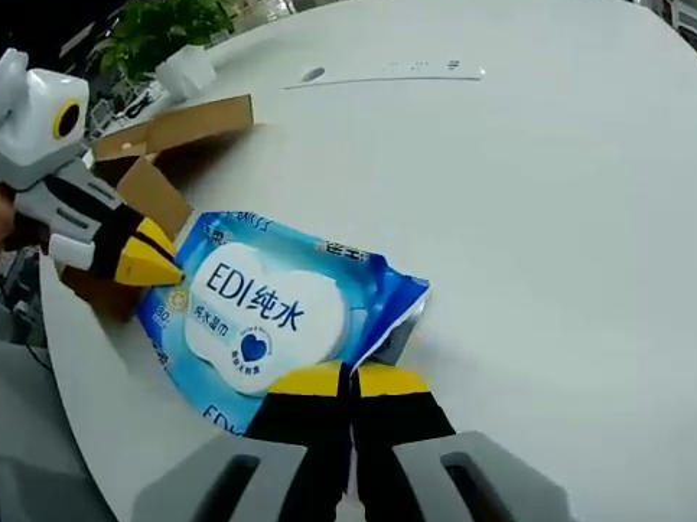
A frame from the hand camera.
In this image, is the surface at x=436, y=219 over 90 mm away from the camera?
yes
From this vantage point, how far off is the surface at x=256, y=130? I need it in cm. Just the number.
35.4
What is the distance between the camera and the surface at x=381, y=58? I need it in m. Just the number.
0.353
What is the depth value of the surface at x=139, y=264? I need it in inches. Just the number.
6.3
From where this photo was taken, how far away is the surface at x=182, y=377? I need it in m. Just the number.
0.151
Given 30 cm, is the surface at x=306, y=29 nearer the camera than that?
no
